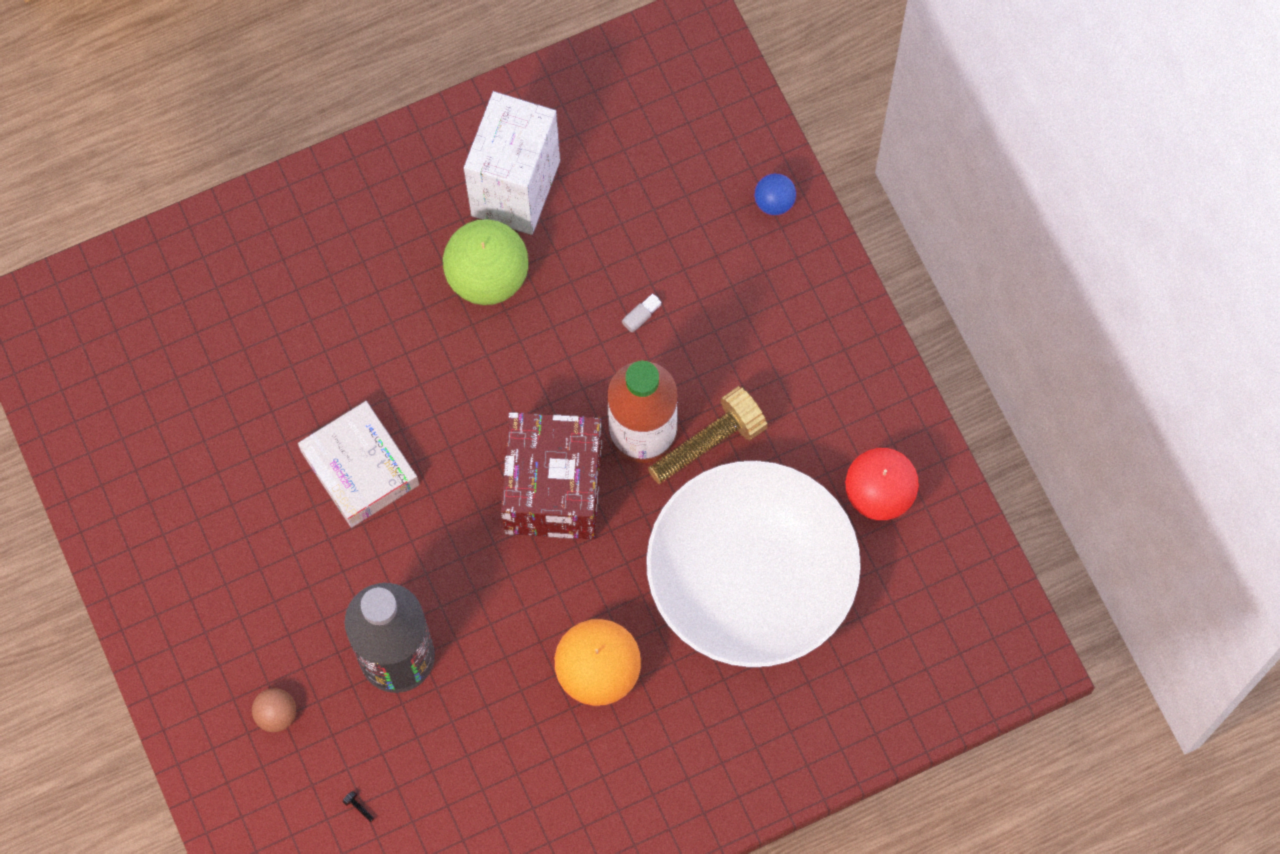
A straight line from the surface at (938, 119) to the box near (512, 162) would be 2.4 ft long.
Measured in 3D, the distance from the ball near (775, 194) to the bolt near (358, 806) is 2.3 ft.
Weighing the surface at (998, 484) against the surface at (650, 548) for camera distance, the nearer is the surface at (650, 548).
Looking through the camera, the box near (512, 162) is about 8.6 ft away.
The extra depth of the surface at (938, 119) over the bolt near (358, 806) is 2.1 ft.
Seen from the camera, the ball near (775, 194) lies at a depth of 8.8 ft.
